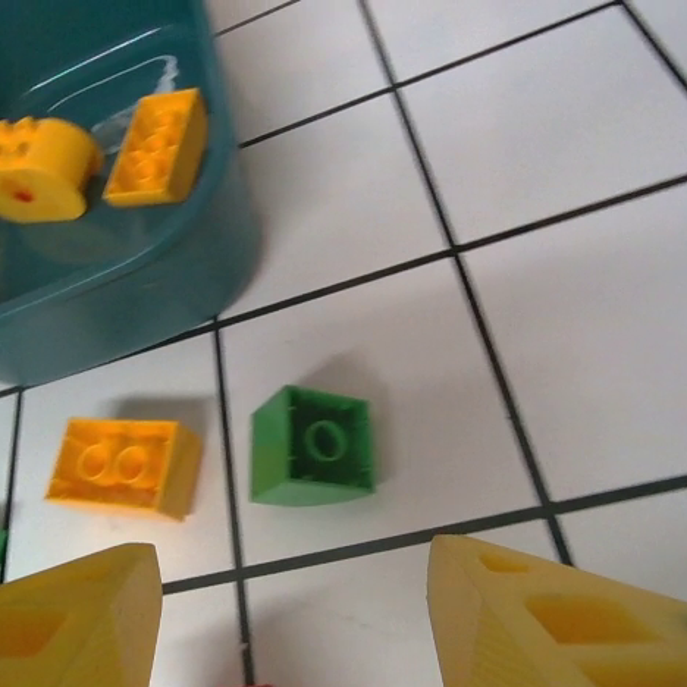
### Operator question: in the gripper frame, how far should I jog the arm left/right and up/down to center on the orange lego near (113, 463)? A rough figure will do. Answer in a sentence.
Move the gripper 6 cm left and 5 cm down.

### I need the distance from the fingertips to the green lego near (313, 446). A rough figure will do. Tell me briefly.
9 cm away.

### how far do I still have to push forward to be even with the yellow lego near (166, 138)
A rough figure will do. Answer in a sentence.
It's 22 cm.

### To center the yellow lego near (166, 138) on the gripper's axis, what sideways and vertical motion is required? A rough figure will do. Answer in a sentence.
Shift it 6 cm left and 4 cm up.

